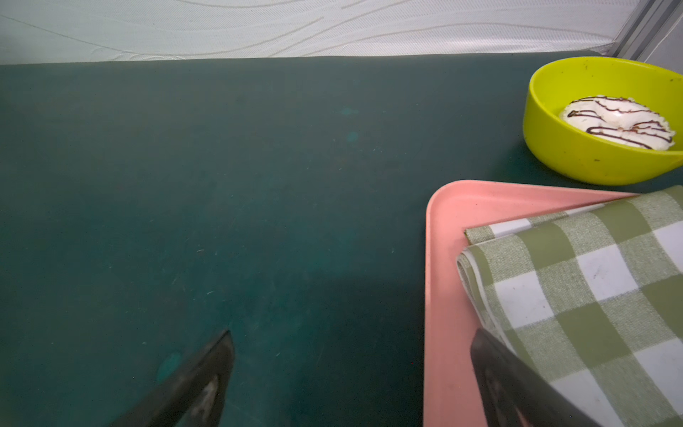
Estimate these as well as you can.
camera to the pink tray at [450, 258] distance pls
Around 16.3 cm.
Does the extended centerline of the gripper come within 3 cm of the pink tray at [450, 258]?
Nope.
Check the distance from my fingertips to the checked cloth at [591, 277].
Around 15.3 cm.
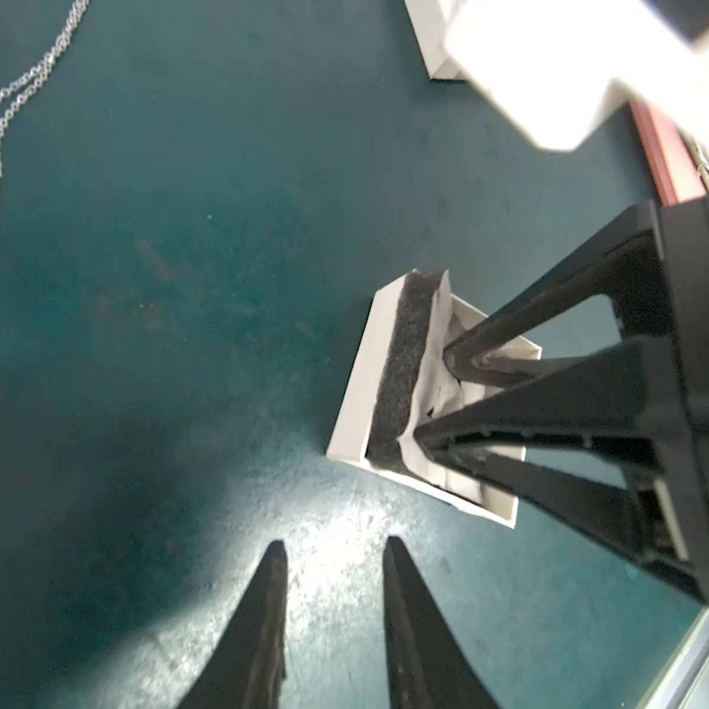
camera to the dark grey foam strip at [399, 369] distance pls
Around 15.0 cm.
Does the extended centerline of the gripper come within 1.4 cm of the dark grey foam strip at [399, 369]?
Nope.
